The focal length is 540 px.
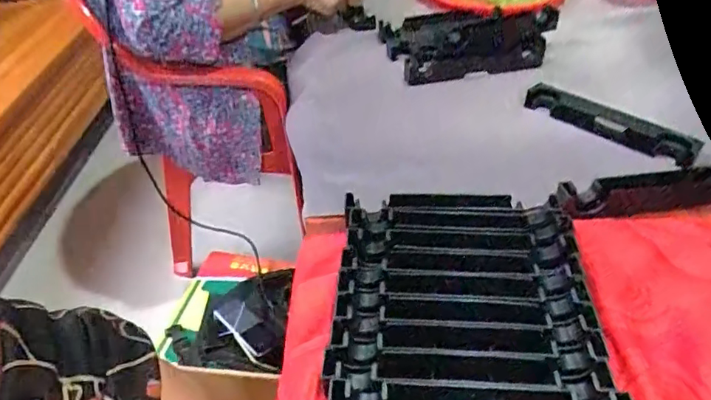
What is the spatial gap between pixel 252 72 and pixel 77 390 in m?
0.74

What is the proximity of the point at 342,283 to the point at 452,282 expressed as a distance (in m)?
0.09

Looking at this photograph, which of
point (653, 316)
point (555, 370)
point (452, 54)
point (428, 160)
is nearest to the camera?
point (555, 370)

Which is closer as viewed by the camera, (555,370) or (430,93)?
(555,370)

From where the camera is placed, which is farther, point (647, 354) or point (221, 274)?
point (221, 274)

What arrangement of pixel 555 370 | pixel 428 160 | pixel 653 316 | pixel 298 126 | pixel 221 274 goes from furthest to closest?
pixel 221 274
pixel 298 126
pixel 428 160
pixel 653 316
pixel 555 370

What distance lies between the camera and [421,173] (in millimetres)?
839

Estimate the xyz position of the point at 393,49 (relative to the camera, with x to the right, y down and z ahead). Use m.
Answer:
(0.058, -0.226, 0.818)

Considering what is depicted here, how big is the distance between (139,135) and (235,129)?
0.665ft

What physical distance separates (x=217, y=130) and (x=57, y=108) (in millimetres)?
723

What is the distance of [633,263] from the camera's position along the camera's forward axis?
0.48 m

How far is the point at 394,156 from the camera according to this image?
2.840ft

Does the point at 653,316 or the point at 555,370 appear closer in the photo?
the point at 555,370

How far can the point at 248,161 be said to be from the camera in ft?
3.27

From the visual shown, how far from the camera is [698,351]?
41.9 cm

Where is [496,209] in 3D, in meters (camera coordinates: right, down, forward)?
(0.128, 0.008, 0.496)

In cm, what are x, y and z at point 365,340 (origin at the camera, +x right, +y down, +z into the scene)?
(0.7, 10.4, 40.3)

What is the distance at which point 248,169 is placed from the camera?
1.02 meters

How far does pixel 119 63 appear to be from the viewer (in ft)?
2.85

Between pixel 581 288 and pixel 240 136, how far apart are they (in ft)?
2.21

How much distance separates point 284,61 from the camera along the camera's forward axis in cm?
97.4

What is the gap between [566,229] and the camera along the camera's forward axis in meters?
0.48

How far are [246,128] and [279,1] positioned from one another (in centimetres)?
21.7
